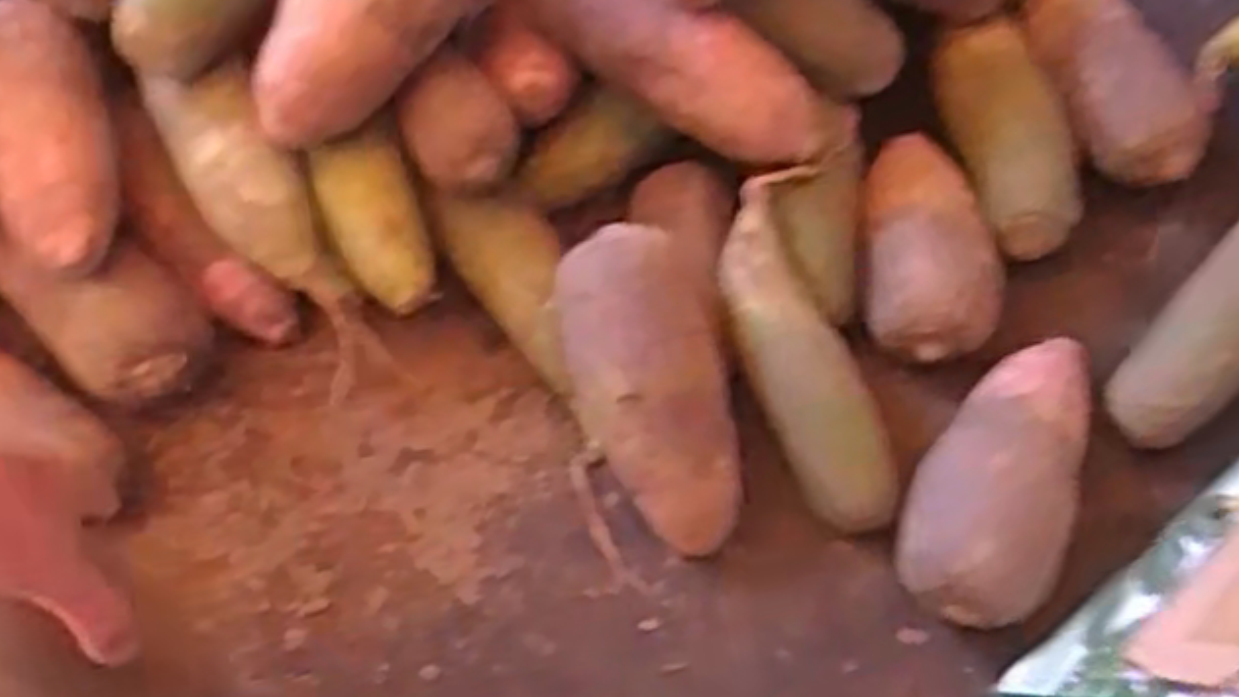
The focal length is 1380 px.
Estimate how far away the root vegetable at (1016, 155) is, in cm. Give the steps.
Endpoints: (956, 28), (1059, 249)
Real size ≈ 13.9 cm
Size in pixels = sqrt((1059 - 956)^2 + (249 - 28)^2) = 244 px
Distance from the camera = focal length * real size / size in pixels = 1380 * 13.9 / 244 = 78.6 cm
